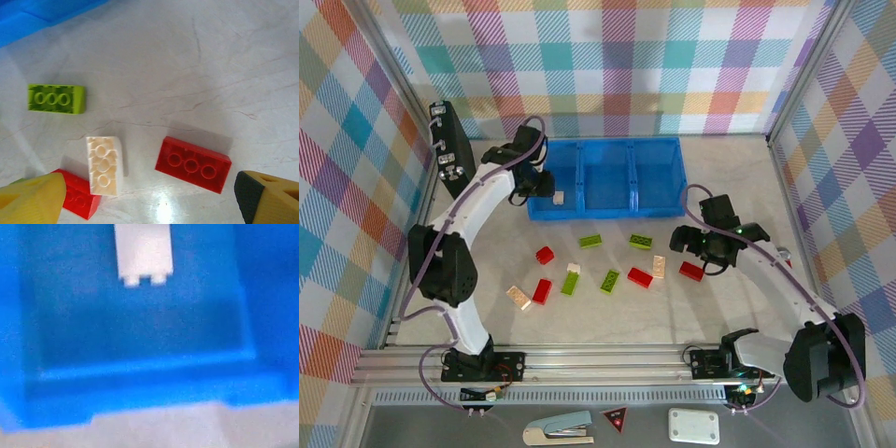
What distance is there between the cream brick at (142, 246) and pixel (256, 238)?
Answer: 6.2 cm.
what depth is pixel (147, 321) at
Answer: 24.3 cm.
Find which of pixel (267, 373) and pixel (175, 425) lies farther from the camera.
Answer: Pixel (175, 425).
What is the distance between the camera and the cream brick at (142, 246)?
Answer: 22.4 cm.
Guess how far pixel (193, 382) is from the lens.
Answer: 19.5 cm.
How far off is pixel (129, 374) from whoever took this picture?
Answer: 22.9 cm.
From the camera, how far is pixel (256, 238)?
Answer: 21.8 cm.
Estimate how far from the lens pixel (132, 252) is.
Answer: 22.4 cm.
